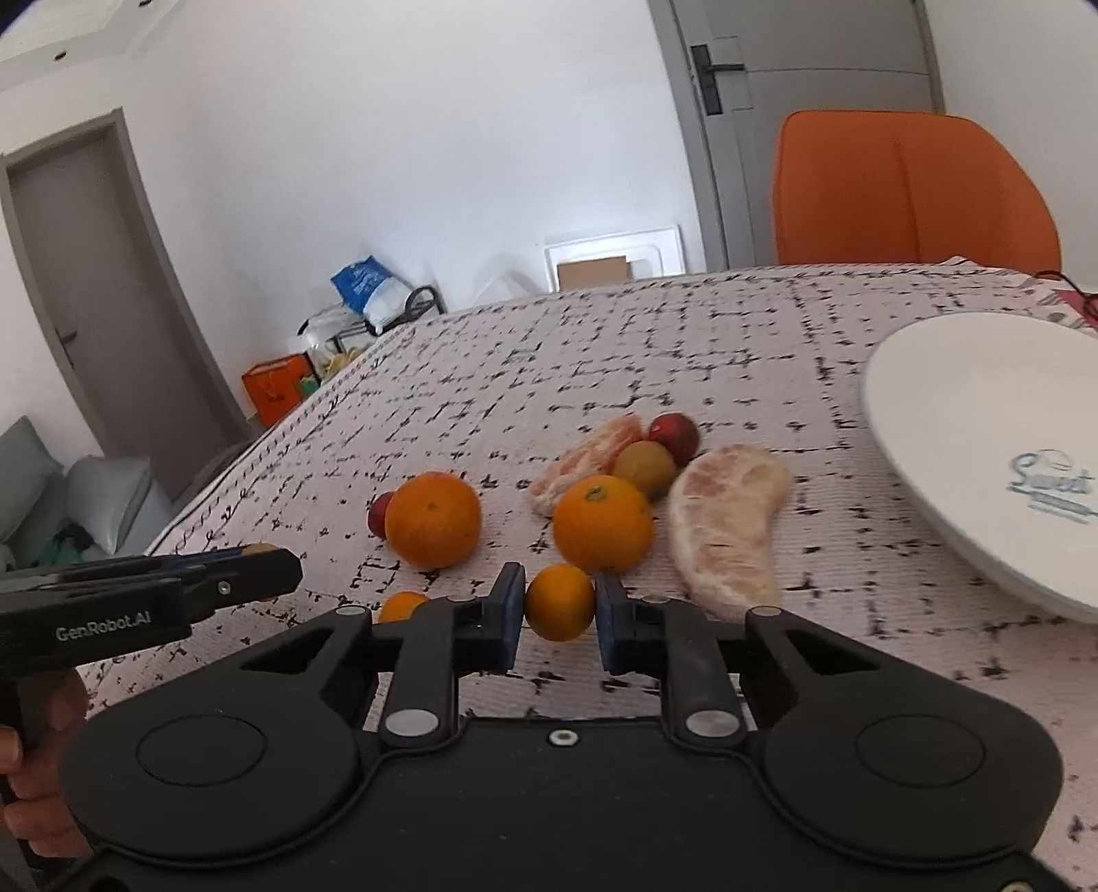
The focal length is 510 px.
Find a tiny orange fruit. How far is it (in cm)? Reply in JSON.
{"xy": [604, 527], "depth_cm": 17.9}
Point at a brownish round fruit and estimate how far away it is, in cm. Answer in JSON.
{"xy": [672, 431], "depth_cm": 22.2}
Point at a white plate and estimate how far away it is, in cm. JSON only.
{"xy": [981, 407], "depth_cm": 19.0}
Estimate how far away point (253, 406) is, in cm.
241.8
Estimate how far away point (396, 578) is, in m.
0.219
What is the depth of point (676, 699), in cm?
6.3
